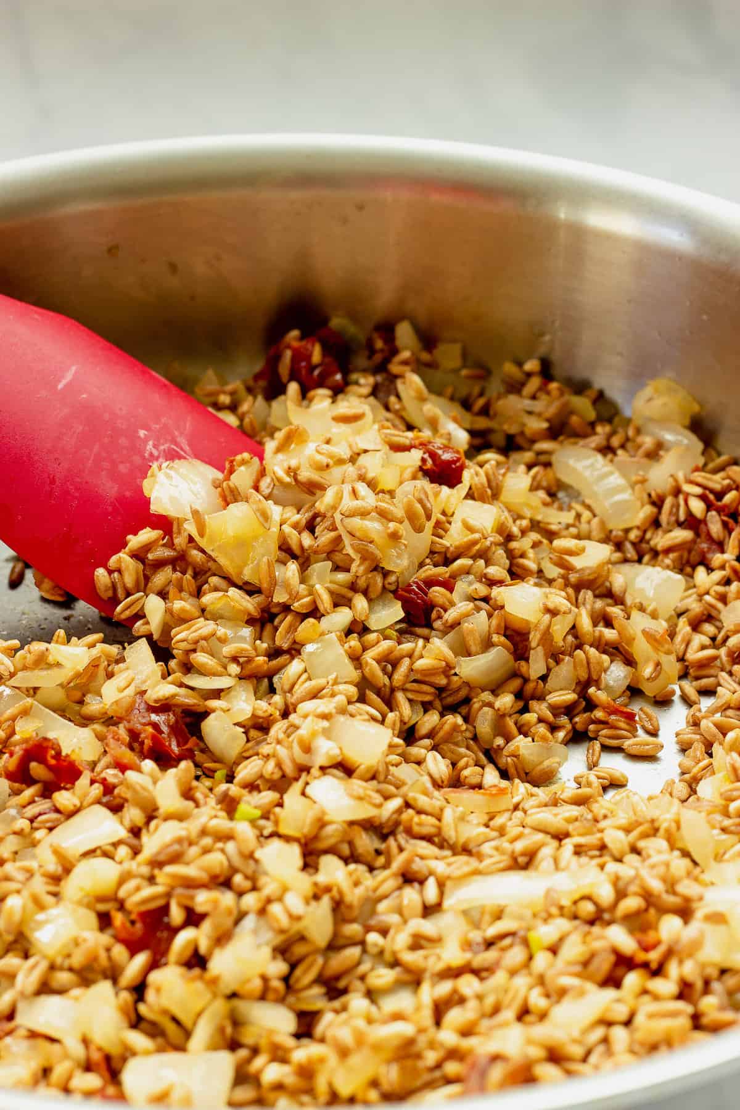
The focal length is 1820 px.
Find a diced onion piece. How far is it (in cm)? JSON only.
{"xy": [519, 888], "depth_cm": 31.3}
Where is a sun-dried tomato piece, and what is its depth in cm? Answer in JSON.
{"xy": [308, 364], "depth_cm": 42.0}
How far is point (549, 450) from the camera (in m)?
0.41
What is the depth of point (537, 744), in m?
0.36
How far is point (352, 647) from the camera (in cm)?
34.8
